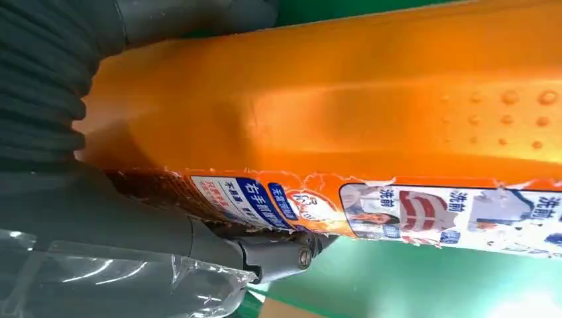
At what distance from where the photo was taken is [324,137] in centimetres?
7.4

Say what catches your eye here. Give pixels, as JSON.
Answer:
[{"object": "bottle", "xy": [344, 112]}]

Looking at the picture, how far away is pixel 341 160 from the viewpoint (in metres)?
0.075

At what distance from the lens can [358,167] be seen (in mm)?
74
